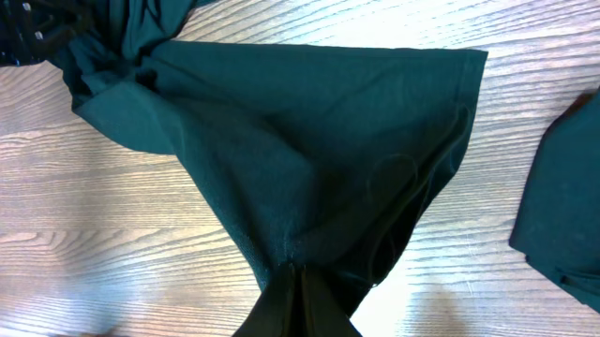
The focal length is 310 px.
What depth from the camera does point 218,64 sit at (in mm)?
335

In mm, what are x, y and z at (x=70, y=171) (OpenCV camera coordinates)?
(-333, 7, 443)

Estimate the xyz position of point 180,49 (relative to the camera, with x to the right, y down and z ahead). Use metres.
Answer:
(-0.132, -0.134, 0.343)

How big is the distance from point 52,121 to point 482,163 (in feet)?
1.798

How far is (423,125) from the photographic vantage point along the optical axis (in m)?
0.287

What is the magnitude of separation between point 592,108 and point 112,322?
0.665m

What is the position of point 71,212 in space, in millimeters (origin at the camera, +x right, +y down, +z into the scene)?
(-346, 70, 462)

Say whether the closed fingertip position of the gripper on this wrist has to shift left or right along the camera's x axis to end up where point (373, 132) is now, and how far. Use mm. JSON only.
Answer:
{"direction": "right", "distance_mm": 76}

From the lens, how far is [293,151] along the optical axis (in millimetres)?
320

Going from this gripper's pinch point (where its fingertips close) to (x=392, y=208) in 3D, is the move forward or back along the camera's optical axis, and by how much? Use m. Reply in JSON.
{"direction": "forward", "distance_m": 0.194}

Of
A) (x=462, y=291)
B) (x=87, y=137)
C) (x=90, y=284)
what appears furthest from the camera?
(x=90, y=284)

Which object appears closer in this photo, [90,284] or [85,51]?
[85,51]

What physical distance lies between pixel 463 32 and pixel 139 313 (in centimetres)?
55.9

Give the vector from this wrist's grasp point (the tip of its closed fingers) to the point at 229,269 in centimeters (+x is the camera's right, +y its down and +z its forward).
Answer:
(-8.9, 9.9, 30.3)

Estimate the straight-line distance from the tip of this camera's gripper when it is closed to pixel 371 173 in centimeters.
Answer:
22.7

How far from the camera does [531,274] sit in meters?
0.292

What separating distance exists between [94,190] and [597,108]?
0.574 m

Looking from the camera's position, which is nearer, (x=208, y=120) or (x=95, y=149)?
(x=208, y=120)

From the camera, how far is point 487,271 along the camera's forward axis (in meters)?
0.303

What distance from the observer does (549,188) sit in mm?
266

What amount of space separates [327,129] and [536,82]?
0.186 m

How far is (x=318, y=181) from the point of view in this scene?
1.027 feet

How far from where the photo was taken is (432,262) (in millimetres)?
318

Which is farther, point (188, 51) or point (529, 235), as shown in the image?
point (188, 51)

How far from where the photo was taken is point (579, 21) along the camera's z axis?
24.1 cm

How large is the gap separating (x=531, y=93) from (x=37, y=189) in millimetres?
654

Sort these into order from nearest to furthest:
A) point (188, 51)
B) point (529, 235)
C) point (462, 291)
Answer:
point (529, 235) → point (462, 291) → point (188, 51)
